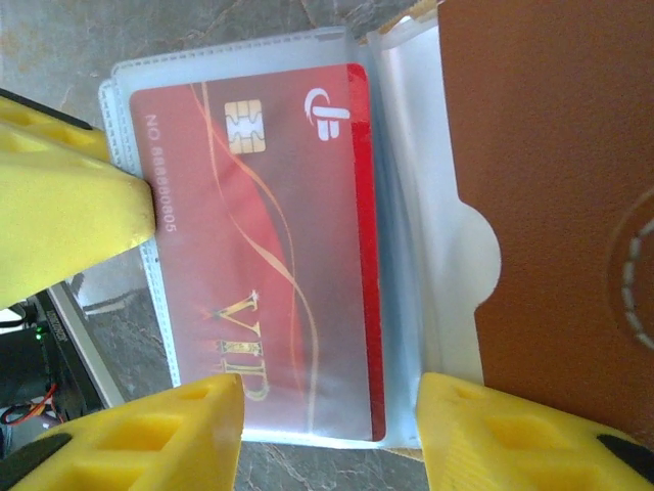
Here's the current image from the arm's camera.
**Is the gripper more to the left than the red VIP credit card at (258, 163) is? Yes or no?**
no

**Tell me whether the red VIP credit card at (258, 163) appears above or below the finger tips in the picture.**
above

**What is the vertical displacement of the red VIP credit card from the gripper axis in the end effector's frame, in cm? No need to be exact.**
up by 5 cm

